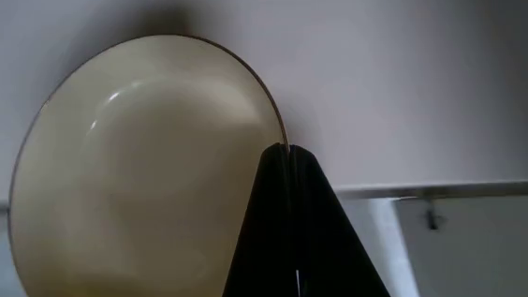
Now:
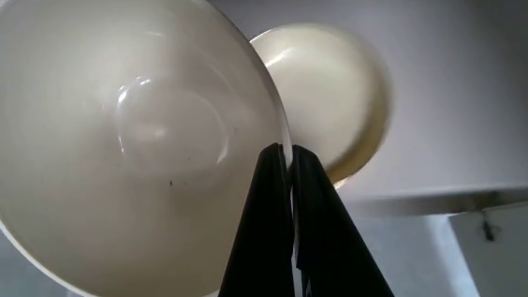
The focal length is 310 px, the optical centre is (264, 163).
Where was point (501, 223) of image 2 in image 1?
[446, 214]
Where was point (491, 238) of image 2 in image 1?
[435, 227]
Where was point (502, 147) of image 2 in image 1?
[469, 136]
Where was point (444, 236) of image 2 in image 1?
[385, 218]
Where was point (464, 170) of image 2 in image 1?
[425, 162]
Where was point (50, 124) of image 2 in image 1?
out of view
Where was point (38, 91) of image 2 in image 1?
out of view
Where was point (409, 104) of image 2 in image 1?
[366, 74]
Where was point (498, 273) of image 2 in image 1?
[436, 261]
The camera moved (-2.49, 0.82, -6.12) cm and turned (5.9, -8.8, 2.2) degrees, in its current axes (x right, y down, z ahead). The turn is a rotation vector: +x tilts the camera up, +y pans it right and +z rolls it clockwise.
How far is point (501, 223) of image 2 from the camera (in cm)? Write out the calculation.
Match in image 1: (446, 214)
Lens distortion: small
With the camera's turn undone = (446, 214) rotated by (-5.9, 8.8, -2.2) degrees = (525, 246)
Shift in x = 525 − 501 = 24 px
Pixels from centre = 525 − 264 = 261 px
Depth = (focal length × move right − pixels from centre × move ahead) ÷ shift = (310 × (-2.49) − 261 × (-6.12)) ÷ 24 = (-771.9 − (-1597.32)) ÷ 24 = 825.42 ÷ 24 = 34.4 cm
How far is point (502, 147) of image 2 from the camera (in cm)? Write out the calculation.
Match in image 1: (469, 136)
Lens distortion: small
With the camera's turn undone = (469, 136) rotated by (-5.9, 8.8, -2.2) degrees = (544, 157)
Shift in x = 544 − 502 = 42 px
Pixels from centre = 544 − 264 = 280 px
Depth = (focal length × move right − pixels from centre × move ahead) ÷ shift = (310 × (-2.49) − 280 × (-6.12)) ÷ 42 = (-771.9 − (-1713.6)) ÷ 42 = 941.7 ÷ 42 = 22.4 cm
